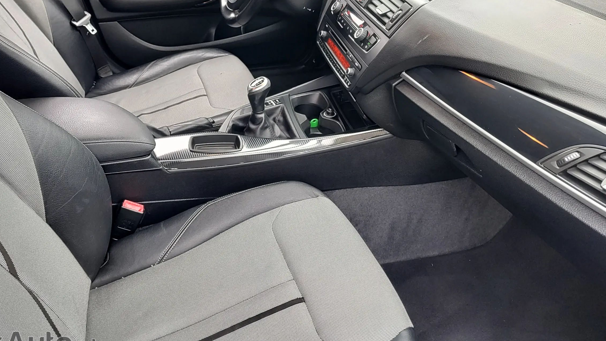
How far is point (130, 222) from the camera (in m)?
0.896
